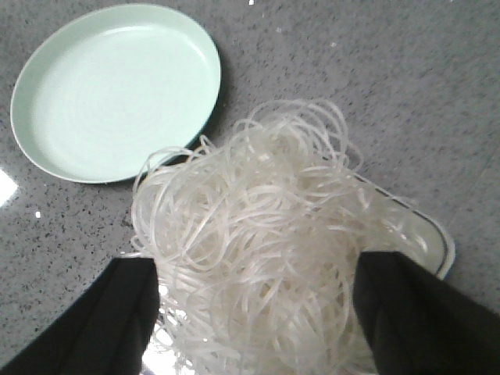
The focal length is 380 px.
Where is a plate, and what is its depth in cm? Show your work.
Pixel: (120, 86)
Edges: (19, 146), (209, 37)
Span in pixels = √((209 - 19)² + (146 - 37)²) = 219 px
Actual span ≈ 18.3 cm
Depth = focal length × actual span / span in pixels = 380 × 18.3 / 219 = 31.8 cm
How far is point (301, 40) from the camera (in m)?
0.354
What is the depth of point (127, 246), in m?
0.294
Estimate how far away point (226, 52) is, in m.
0.356
